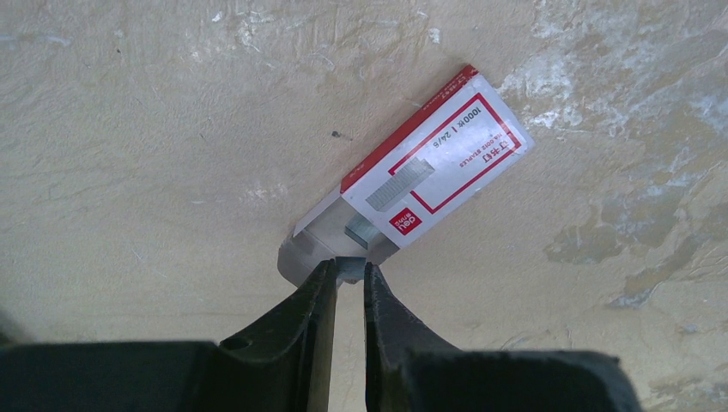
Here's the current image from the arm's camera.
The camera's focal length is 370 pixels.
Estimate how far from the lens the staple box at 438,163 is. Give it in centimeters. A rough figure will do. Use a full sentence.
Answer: Measured from the camera, the staple box at 438,163 is 14 centimeters away.
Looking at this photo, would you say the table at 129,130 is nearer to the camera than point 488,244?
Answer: Yes.
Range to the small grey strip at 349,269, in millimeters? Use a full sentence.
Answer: The small grey strip at 349,269 has a depth from the camera of 154 millimeters.
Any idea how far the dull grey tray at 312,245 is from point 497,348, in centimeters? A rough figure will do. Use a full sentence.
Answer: Point 497,348 lies at a distance from the dull grey tray at 312,245 of about 13 centimeters.
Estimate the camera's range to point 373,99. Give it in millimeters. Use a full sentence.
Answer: Measured from the camera, point 373,99 is 141 millimeters away.
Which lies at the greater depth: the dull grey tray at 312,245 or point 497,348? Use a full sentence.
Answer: Between the dull grey tray at 312,245 and point 497,348, the object deeper in the scene is point 497,348.
